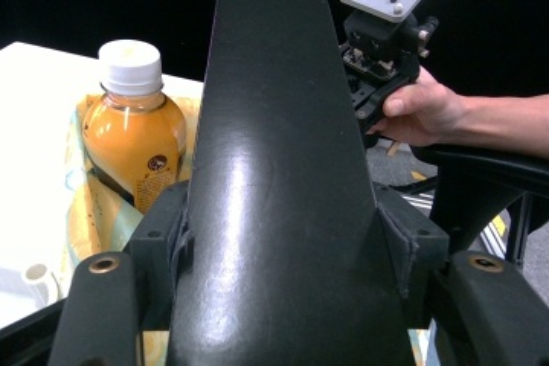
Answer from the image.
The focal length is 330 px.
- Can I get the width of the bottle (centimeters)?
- approximately 5.5 cm
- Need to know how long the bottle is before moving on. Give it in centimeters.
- approximately 8.4 cm
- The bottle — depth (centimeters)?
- approximately 17.7 cm
